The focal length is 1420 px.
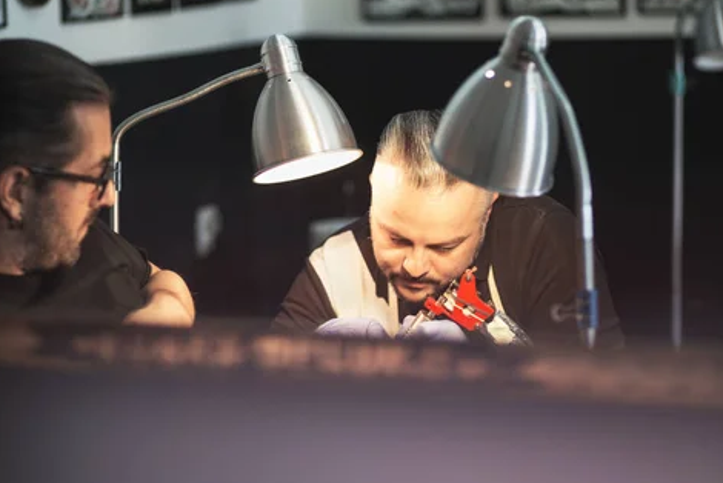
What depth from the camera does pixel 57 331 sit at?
101 centimetres

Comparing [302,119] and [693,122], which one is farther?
[693,122]

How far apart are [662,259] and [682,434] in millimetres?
4477

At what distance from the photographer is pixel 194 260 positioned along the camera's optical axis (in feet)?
10.6

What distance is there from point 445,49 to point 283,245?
5.79 feet

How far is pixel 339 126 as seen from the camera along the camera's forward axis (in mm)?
2168

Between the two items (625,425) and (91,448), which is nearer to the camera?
(625,425)

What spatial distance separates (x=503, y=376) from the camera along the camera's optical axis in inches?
34.8

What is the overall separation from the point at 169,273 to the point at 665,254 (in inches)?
118

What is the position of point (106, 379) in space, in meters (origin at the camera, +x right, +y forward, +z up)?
(-0.18, 1.01, -0.10)

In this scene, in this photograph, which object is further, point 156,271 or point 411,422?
point 156,271

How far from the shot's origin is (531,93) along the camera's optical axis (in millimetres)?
1629

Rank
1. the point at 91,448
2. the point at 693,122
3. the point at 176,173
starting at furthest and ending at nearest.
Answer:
the point at 693,122 > the point at 176,173 > the point at 91,448

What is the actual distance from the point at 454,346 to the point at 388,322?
1.64 metres

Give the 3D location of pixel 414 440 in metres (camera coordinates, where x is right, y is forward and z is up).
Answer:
(0.04, 0.95, -0.13)

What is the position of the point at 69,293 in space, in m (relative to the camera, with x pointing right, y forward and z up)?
(-0.50, 2.46, -0.09)

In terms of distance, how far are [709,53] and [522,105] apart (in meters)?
3.28

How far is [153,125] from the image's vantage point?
356cm

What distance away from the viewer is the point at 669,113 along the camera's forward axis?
17.6ft

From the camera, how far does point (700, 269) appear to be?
524cm

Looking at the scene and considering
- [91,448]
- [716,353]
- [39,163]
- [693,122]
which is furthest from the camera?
[693,122]

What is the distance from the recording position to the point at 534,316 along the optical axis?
2432mm
